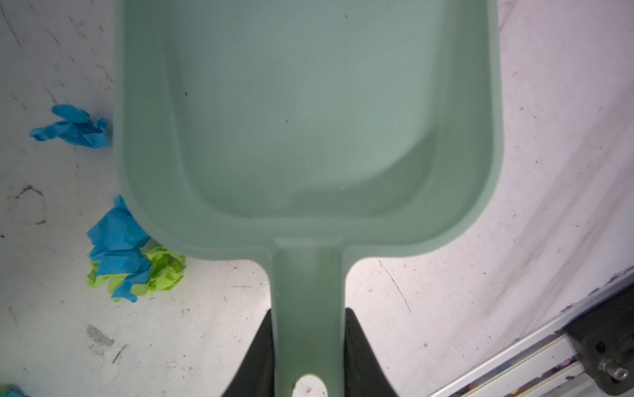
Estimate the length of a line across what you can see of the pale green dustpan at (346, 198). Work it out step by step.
Real span ≈ 12.6 cm
Opposite edges: (125, 198), (488, 198)
Apparent span = 488 - 125 = 363 px
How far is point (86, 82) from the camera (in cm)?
11.0
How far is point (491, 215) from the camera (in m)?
0.136
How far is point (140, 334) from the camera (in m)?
0.146
